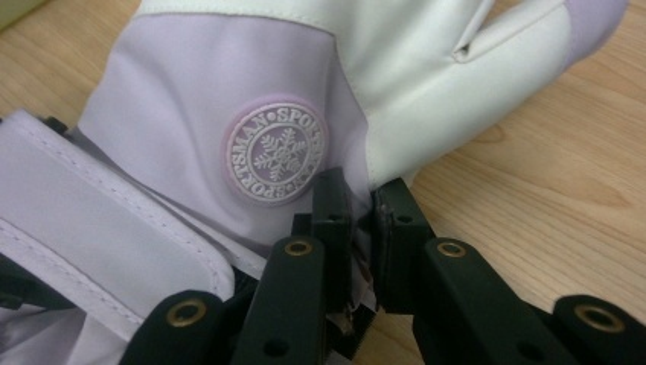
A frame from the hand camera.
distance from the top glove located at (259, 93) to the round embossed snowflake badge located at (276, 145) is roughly 0.5 in
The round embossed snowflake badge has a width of 1.0 in.
